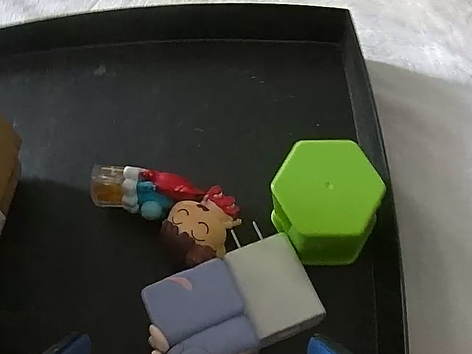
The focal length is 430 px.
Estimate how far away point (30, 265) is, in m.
0.23
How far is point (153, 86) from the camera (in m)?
0.29
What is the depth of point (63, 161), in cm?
27.0
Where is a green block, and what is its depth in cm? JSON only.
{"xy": [326, 189], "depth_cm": 18.3}
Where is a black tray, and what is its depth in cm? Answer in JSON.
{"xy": [202, 93], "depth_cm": 28.6}
